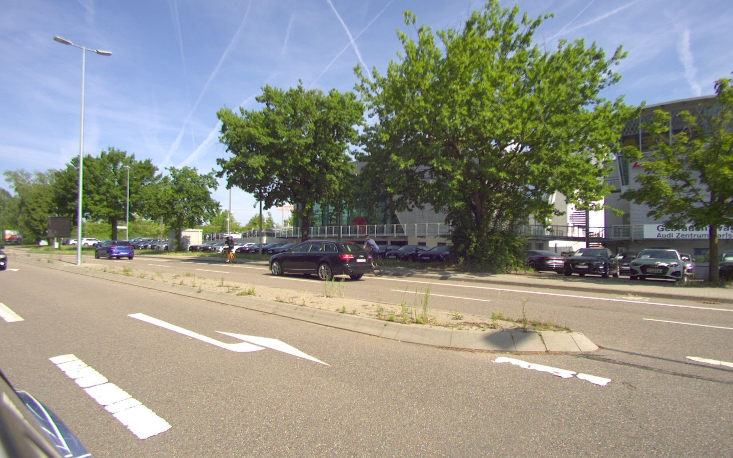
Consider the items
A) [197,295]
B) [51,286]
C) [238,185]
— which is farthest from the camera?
[238,185]

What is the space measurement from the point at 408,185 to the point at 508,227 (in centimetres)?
607

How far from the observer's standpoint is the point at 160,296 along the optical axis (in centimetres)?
935

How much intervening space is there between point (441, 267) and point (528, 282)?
580 cm

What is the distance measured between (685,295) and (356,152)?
1408 cm

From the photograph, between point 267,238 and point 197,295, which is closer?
point 197,295

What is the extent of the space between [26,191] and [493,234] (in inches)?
3673

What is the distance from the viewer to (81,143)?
1826 centimetres

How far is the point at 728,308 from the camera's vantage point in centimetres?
946

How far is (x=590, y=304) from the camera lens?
9.29 meters

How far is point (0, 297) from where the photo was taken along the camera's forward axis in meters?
9.78

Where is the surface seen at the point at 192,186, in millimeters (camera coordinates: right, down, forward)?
(-17876, -4257, 39773)

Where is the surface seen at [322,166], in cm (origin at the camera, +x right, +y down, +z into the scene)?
(-299, -416, 2691)

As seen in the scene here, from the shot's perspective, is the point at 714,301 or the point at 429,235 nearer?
the point at 714,301

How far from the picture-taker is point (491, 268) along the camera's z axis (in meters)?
18.0

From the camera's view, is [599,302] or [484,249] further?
[484,249]

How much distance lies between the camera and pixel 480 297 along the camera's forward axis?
10305 millimetres

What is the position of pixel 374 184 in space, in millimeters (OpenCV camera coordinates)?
(463, -2338, 21420)

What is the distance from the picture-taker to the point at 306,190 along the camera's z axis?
25.5 m

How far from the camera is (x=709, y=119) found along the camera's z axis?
48.3 feet

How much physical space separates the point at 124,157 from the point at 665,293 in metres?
61.6

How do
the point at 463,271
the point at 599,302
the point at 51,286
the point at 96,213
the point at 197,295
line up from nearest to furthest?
the point at 197,295
the point at 599,302
the point at 51,286
the point at 463,271
the point at 96,213

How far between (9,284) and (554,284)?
1833 centimetres
